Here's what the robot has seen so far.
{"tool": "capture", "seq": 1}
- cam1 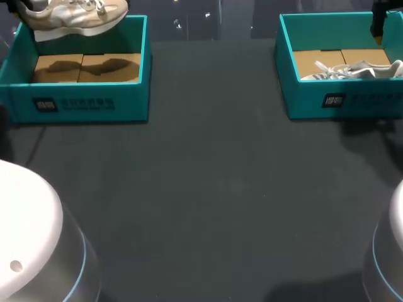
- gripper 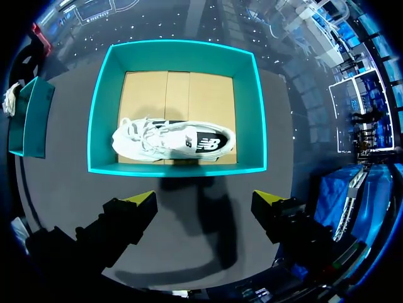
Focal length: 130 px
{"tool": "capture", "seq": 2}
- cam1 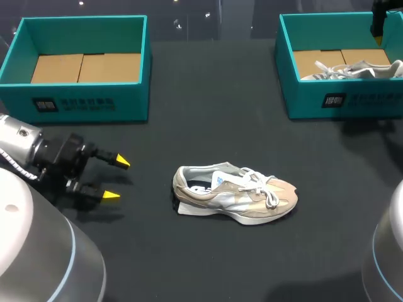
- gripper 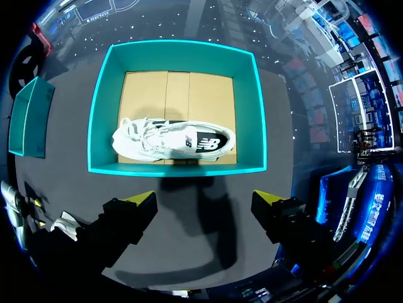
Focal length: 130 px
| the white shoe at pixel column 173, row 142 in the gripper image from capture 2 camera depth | 27 cm |
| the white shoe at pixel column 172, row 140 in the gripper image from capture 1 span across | 8 cm |
